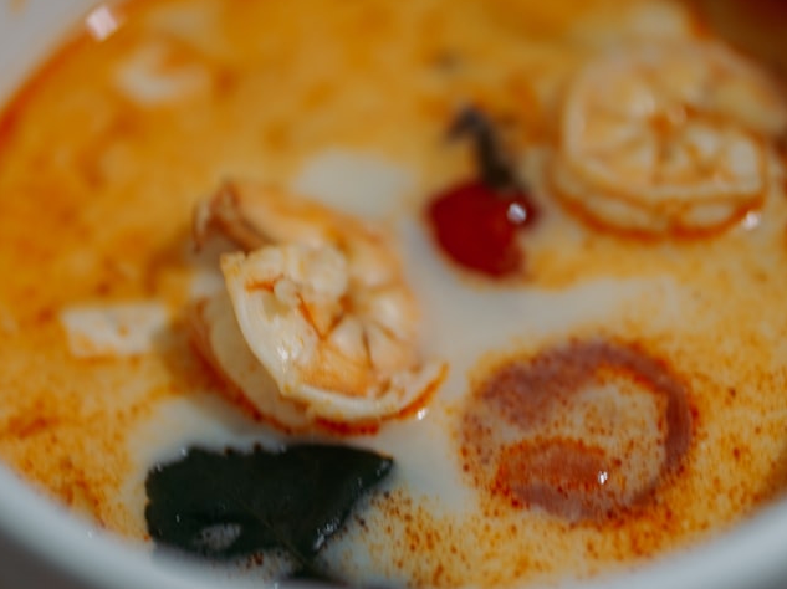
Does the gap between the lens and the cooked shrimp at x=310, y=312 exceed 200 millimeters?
Yep
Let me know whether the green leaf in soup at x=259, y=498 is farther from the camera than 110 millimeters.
Yep
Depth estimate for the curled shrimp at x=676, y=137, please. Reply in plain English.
Relative to the camera, the curled shrimp at x=676, y=137 sits at a depth of 314 millimeters.
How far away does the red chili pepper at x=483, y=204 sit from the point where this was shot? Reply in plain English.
The distance between the lens and the red chili pepper at x=483, y=204 is 312 millimeters.
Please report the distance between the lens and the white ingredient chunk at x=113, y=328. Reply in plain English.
The white ingredient chunk at x=113, y=328 is at a depth of 305 millimeters.
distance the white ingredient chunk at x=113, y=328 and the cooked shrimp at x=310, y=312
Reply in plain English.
The white ingredient chunk at x=113, y=328 and the cooked shrimp at x=310, y=312 are 33 millimeters apart.
